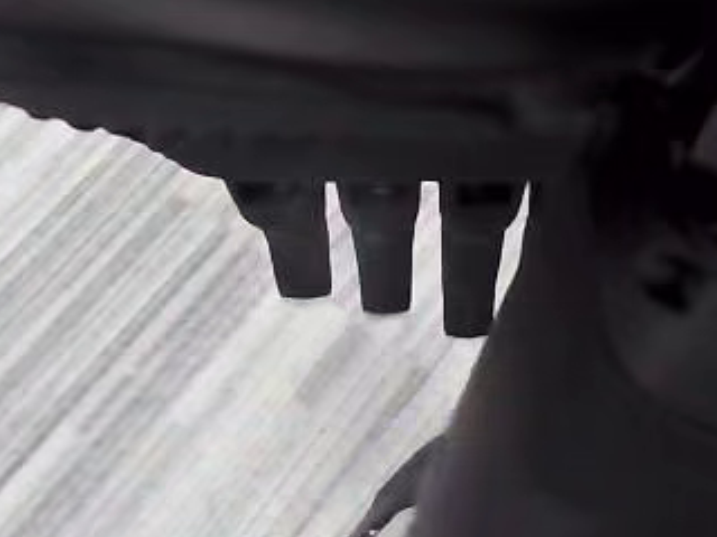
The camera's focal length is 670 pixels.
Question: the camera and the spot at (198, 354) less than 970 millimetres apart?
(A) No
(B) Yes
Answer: (B)

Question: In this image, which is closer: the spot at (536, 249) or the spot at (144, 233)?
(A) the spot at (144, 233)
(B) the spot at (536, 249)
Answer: (B)

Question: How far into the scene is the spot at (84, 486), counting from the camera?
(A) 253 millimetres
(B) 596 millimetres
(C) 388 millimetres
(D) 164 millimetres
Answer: (B)

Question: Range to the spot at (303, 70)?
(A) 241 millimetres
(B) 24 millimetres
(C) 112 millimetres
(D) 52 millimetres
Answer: (D)

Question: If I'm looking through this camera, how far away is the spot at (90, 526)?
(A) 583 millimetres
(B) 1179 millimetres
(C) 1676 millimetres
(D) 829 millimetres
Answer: (A)

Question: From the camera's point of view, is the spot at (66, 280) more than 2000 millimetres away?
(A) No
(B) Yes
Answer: (A)

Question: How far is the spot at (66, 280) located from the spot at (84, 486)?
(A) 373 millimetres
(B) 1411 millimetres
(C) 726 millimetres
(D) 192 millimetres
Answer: (D)

